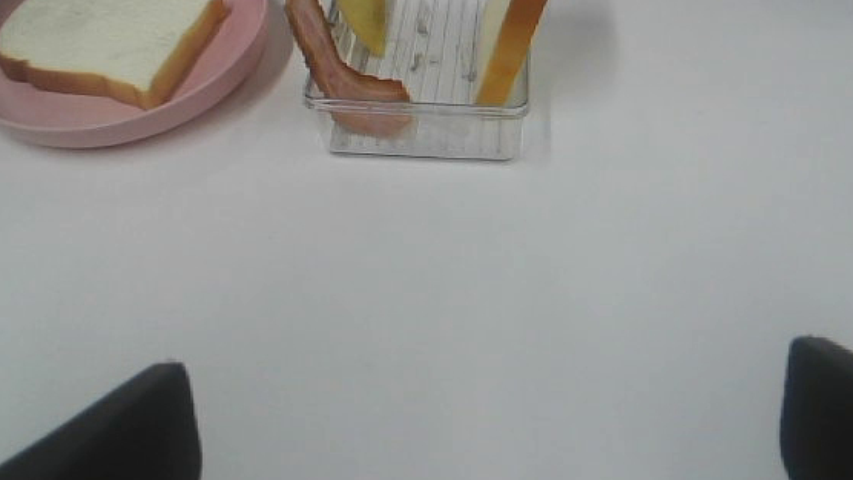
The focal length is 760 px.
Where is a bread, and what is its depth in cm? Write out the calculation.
Position in the image: (117, 39)
Endpoints: (0, 27), (199, 52)
Size in pixels = √((199 - 0)² + (52 - 27)²) = 201 px
Real size ≈ 13.1 cm
Depth = focal length · real size / size in pixels = 760 · 13.1 / 201 = 49.5 cm
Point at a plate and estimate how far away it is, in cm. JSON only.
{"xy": [42, 117], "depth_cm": 49.4}
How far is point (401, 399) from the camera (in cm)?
37.6
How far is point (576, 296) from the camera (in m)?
0.41
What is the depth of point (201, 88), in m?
0.47
